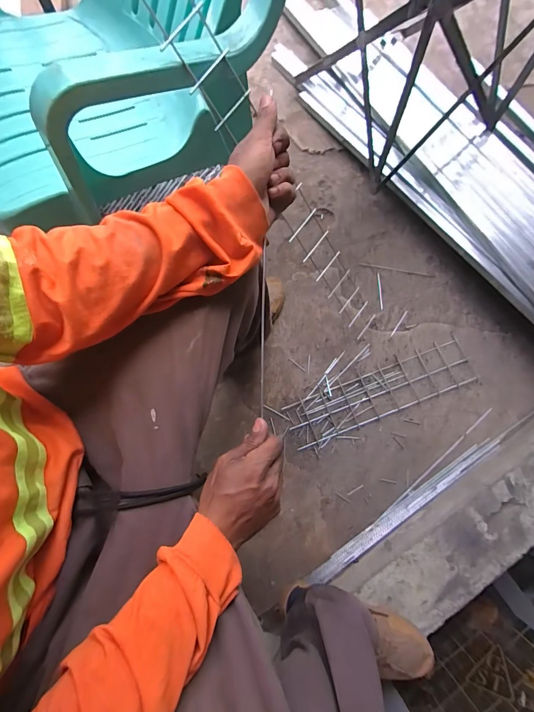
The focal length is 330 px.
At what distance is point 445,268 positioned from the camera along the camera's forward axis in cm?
93.3

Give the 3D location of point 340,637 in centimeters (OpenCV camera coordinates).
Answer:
(10.0, 38.7, 43.5)

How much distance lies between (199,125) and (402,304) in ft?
2.100

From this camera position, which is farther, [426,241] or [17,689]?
[426,241]

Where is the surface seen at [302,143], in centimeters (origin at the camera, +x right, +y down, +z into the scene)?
(10.9, -65.4, 104.0)

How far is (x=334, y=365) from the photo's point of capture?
2.826 ft

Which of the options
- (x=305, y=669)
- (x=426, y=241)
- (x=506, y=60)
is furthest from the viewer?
(x=506, y=60)

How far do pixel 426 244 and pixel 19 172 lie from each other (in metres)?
0.958

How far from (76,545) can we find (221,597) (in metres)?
0.159

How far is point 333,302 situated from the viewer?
0.900 meters

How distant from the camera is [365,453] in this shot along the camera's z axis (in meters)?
0.802

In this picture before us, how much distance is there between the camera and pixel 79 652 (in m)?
0.257

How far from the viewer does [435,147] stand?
1.122 meters

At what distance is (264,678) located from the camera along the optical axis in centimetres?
26.3

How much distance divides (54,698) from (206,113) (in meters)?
0.796

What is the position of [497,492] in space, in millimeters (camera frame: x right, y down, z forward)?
(480, 287, 681)

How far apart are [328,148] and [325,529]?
108.5cm

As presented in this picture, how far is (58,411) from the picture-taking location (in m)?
0.351

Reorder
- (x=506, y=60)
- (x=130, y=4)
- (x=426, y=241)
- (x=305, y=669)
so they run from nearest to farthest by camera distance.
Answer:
(x=305, y=669) < (x=130, y=4) < (x=426, y=241) < (x=506, y=60)

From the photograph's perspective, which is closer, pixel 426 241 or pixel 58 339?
pixel 58 339

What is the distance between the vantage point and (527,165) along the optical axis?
954 millimetres

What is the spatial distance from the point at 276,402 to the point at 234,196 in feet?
1.883

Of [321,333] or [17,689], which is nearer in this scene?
[17,689]
